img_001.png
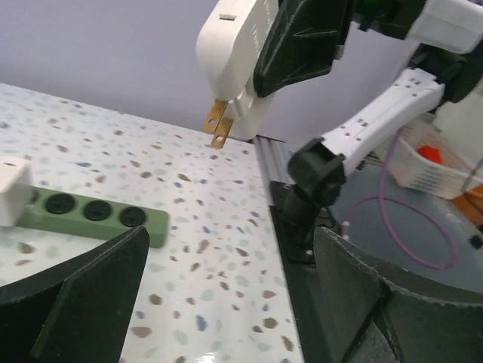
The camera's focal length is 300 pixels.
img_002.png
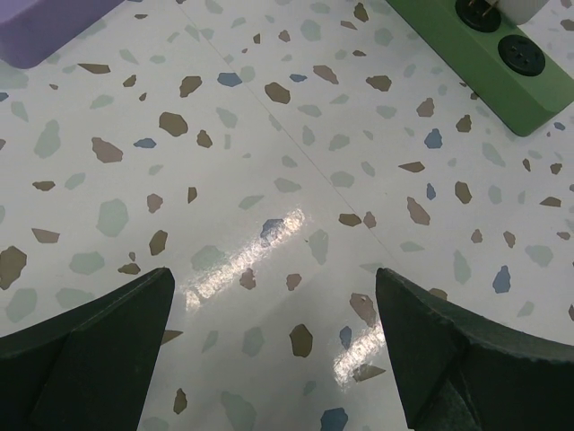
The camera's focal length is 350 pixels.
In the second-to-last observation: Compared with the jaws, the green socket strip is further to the left in the image.
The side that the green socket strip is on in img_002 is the right.
